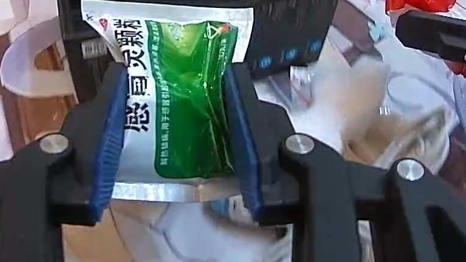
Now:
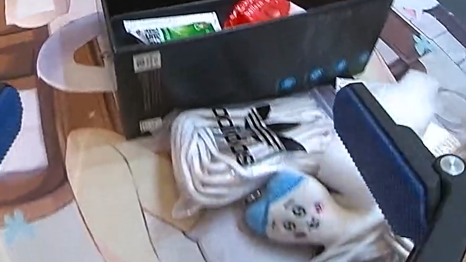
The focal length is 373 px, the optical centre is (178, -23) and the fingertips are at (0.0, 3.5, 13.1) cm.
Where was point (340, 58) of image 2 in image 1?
[290, 47]
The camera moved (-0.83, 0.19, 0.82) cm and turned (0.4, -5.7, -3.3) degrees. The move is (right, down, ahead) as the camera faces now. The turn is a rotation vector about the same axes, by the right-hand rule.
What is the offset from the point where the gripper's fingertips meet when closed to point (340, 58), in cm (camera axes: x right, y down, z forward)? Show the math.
Same point in image 1: (290, 47)
Lens distortion: too large to triangulate
Depth by eye: about 22.1 cm
Right of the camera: about 10.4 cm
Down from the camera: about 5.2 cm
From the fingertips = (right, down, depth) - fingertips = (10.4, 5.2, 22.1) - (0.0, 3.5, 13.1) = (10.4, 1.7, 9.0) cm
Between the fingers? no
